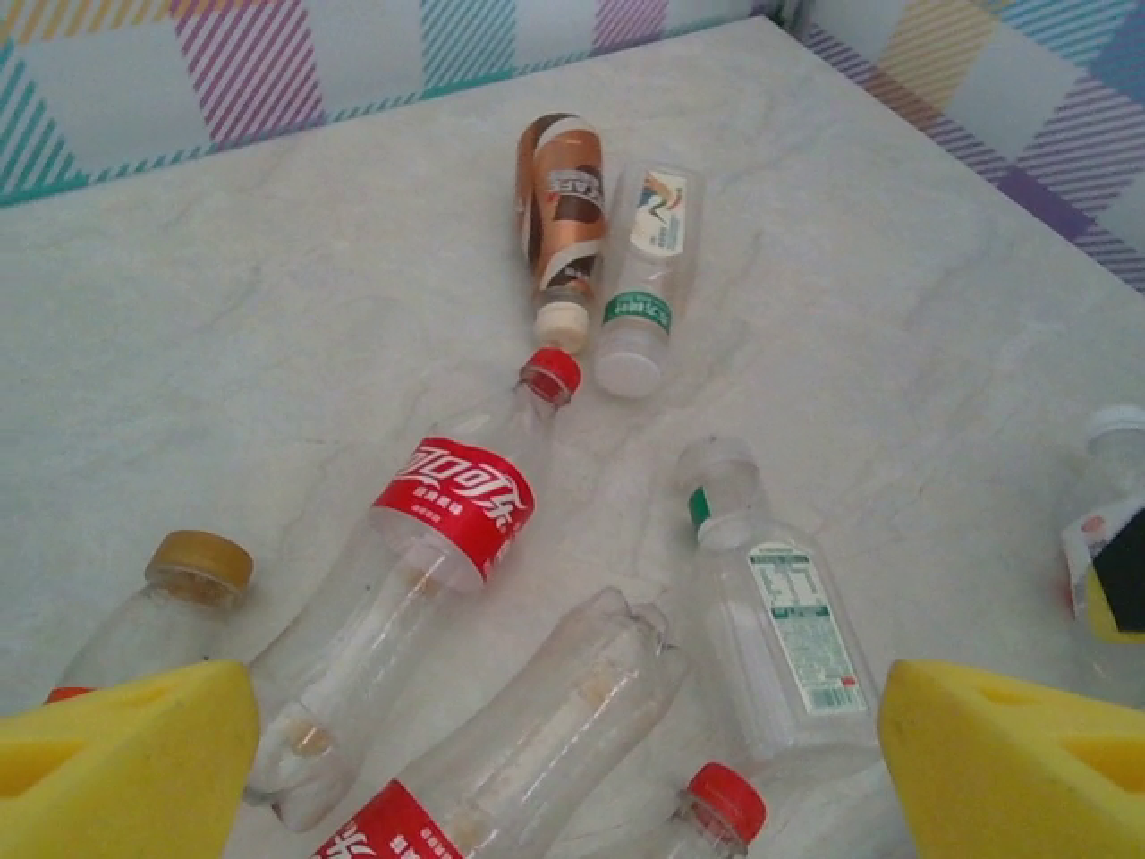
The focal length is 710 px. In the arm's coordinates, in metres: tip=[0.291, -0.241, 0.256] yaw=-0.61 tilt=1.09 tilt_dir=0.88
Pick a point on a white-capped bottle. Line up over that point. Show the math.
White-capped bottle: pixel (789, 670)
Spot straight below the gripper: (492, 845)
Offset right in the picture ≈ 0.113 m
Offset up in the picture ≈ 0.060 m
Picture right, in the arm's axes = (cos(yaw), sin(yaw)) = (cos(-0.61), sin(-0.61)) = (0.820, -0.573)
Picture up, in the arm's axes = (-sin(yaw), cos(yaw)) = (0.573, 0.820)
Move = offset right · picture right + offset up · picture up = 0.113 · (0.820, -0.573) + 0.060 · (0.573, 0.820) = (0.127, -0.016) m
Target = tip + move = (0.291, -0.241) + (0.127, -0.016) = (0.418, -0.257) m
Length of the move = √(0.127² + (-0.016)²) = 0.128 m
Lined up before moving (within 0.02 m)? 0.128 ≥ 0.02, so no
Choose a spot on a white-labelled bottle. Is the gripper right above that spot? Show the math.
White-labelled bottle: pixel (657, 204)
Spot straight below the gripper: (492, 845)
Offset right in the picture ≈ 0.083 m
Offset up in the picture ≈ 0.340 m
Picture right, in the arm's axes = (cos(yaw), sin(yaw)) = (cos(-0.61), sin(-0.61)) = (0.820, -0.573)
Picture up, in the arm's axes = (-sin(yaw), cos(yaw)) = (0.573, 0.820)
Move = offset right · picture right + offset up · picture up = 0.083 · (0.820, -0.573) + 0.340 · (0.573, 0.820) = (0.263, 0.231) m
Target = tip + move = (0.291, -0.241) + (0.263, 0.231) = (0.554, -0.010) m
Length of the move = √(0.263² + 0.231²) = 0.350 m
Lined up (within 0.02 m)? 0.350 ≥ 0.02, so no
